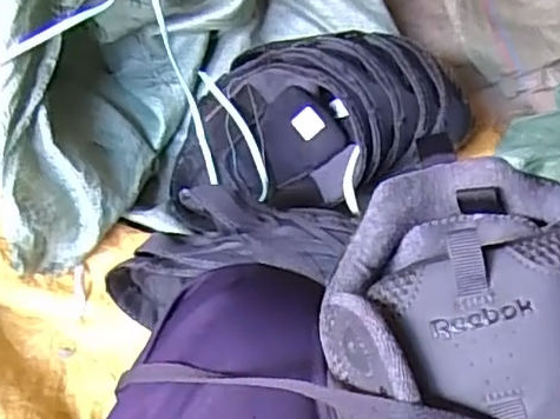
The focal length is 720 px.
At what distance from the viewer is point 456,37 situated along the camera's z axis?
894mm

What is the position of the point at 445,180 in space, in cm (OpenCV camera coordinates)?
(6.7, -1.2, 28.9)

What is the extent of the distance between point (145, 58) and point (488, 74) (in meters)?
0.415

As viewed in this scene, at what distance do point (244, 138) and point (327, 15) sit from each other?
0.652 ft

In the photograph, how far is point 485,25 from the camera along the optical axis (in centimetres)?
89.8

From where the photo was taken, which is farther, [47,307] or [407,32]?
[407,32]

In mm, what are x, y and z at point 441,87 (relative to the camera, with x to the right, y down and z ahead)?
(164, -124, 728)

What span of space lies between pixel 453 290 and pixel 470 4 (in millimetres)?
750

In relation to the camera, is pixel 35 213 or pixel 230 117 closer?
pixel 35 213

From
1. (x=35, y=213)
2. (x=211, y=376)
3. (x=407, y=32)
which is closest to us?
(x=211, y=376)

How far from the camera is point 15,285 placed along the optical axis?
747 millimetres

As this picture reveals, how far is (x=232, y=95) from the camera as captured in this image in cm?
77.0

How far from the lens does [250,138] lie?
77.8cm

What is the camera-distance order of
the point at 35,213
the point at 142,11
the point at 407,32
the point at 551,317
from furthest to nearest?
the point at 407,32 → the point at 142,11 → the point at 35,213 → the point at 551,317

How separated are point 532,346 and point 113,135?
25.00 inches

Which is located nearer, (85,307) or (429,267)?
(429,267)

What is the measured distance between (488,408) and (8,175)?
57.1 cm

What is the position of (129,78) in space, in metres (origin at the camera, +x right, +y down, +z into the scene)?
(-0.179, -0.156, 0.865)

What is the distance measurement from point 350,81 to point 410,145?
93 millimetres

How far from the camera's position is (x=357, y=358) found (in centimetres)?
24.5

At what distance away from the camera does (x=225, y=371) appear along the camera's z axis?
28.9 cm

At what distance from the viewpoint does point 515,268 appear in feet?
0.796

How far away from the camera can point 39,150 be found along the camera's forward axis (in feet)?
2.384
